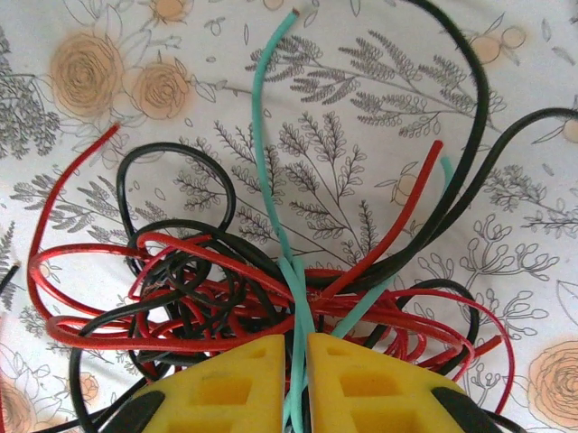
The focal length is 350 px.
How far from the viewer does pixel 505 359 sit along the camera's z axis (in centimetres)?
14.8

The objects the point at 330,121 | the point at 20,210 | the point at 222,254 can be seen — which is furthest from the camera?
the point at 20,210

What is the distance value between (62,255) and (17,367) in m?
0.073

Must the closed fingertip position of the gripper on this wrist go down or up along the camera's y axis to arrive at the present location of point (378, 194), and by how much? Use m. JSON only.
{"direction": "up", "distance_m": 0.045}

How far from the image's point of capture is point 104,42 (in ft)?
0.547

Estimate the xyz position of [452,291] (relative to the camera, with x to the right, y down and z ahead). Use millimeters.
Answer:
(68, 32, 149)

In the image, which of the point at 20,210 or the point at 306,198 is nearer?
the point at 306,198

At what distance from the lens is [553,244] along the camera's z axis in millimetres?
140

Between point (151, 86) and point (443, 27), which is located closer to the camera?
point (443, 27)

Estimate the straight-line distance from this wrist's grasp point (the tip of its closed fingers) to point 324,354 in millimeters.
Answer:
19

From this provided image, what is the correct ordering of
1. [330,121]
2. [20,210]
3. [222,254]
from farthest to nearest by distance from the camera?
[20,210] > [330,121] > [222,254]

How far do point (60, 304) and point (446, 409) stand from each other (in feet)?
0.642

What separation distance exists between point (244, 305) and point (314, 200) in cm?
5.4

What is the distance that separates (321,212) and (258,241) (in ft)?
0.104

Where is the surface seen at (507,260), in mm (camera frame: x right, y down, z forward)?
(89, 18, 144)

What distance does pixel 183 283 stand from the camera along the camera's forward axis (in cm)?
13.6

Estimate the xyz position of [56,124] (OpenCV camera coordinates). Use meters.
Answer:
(-0.119, -0.046, 0.176)

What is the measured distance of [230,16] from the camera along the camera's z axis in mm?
155

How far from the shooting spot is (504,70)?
138 millimetres

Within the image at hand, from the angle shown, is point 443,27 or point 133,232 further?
point 133,232

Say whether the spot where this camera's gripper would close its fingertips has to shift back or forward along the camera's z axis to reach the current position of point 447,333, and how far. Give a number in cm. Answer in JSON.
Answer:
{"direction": "forward", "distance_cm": 4.0}

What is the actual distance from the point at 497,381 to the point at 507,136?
10.3cm

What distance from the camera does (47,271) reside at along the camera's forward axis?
185mm

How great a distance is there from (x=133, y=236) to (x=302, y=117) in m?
0.095

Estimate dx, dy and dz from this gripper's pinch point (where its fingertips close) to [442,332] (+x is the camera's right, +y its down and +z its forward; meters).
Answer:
(0.055, 0.008, 0.038)

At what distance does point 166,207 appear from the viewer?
16.9 cm

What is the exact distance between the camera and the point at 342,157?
0.499 feet
